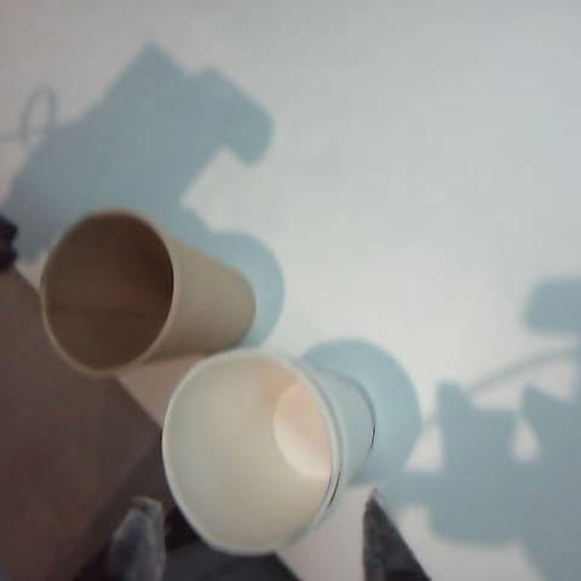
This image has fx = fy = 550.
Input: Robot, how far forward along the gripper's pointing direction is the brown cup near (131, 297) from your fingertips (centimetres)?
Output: 19.5
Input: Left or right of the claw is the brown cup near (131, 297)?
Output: left
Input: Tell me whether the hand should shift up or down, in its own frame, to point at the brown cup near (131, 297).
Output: down
